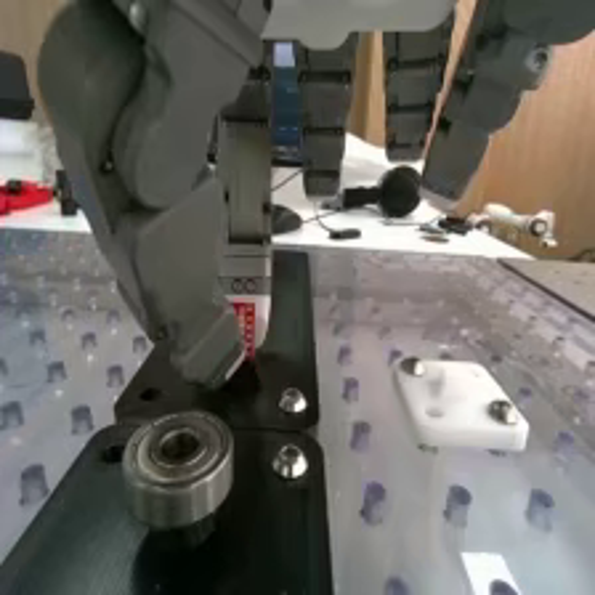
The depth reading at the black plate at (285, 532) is 8.5 cm.
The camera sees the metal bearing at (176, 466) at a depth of 7.7 cm.
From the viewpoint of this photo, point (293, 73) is 92.3 cm away.
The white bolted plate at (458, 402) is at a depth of 13.5 cm.
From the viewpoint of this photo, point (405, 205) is 91.5 cm away.
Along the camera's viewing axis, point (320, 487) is 9.7 cm out.
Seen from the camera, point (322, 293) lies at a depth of 24.9 cm.
